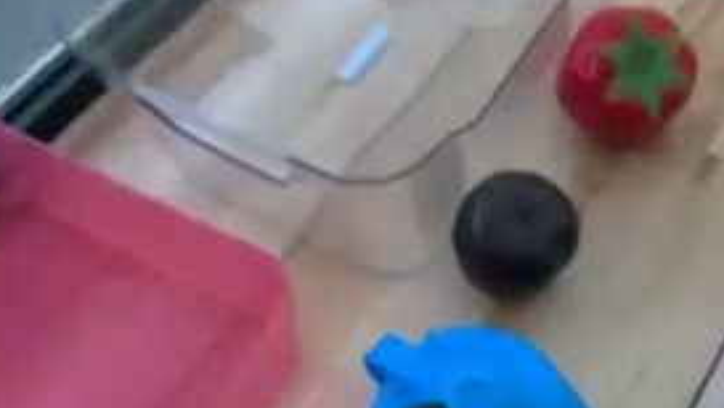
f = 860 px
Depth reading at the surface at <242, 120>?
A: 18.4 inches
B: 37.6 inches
A

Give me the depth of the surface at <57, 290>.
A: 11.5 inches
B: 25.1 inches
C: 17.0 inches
C

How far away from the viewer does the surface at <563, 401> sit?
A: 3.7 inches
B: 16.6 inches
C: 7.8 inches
C

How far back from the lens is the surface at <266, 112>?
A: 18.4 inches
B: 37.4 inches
A

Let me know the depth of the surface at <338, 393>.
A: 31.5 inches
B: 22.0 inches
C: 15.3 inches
C

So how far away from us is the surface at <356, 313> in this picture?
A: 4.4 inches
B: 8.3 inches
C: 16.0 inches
C

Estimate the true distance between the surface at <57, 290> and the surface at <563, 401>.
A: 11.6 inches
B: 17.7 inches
A

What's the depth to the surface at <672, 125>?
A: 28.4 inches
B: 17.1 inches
B

